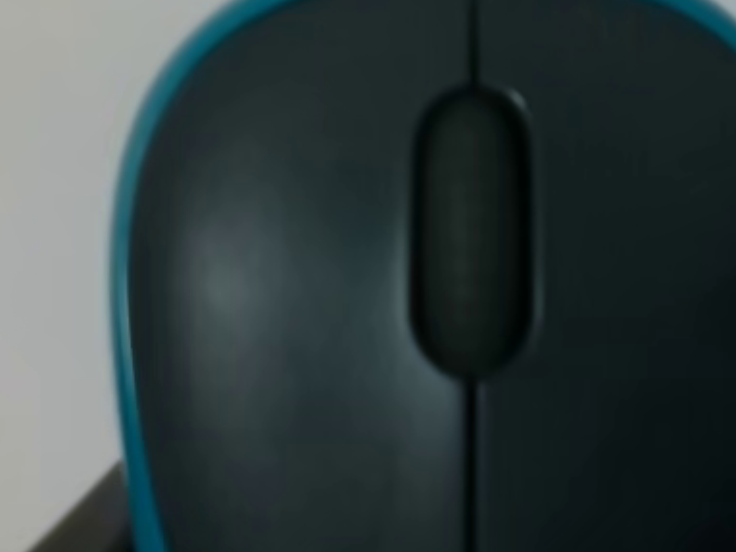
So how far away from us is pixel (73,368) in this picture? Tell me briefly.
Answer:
Pixel (73,368) sits about 221 mm away.
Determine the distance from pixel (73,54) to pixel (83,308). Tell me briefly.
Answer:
They're about 47 mm apart.
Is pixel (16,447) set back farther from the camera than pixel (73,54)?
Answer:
yes
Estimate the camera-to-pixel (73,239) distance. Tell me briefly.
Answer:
I'd say 212 mm.
